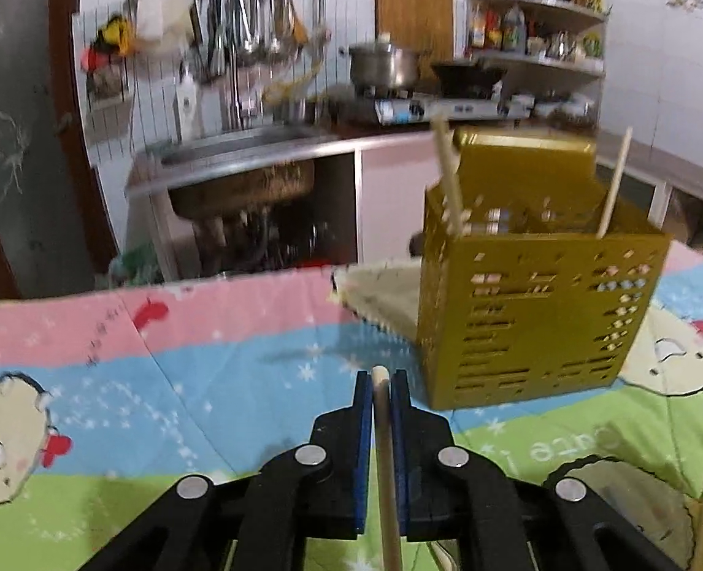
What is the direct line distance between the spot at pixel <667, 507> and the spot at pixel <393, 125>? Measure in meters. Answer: Roughly 1.175 meters.
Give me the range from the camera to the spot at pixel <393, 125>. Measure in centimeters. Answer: Looks like 112.0 centimeters.
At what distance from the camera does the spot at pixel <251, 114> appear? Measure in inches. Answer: Estimated at 50.6 inches.
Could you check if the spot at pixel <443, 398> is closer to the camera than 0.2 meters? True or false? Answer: False
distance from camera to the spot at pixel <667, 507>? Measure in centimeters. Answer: The depth is 14.1 centimeters.
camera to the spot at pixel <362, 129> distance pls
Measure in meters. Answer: Its depth is about 1.116 meters.
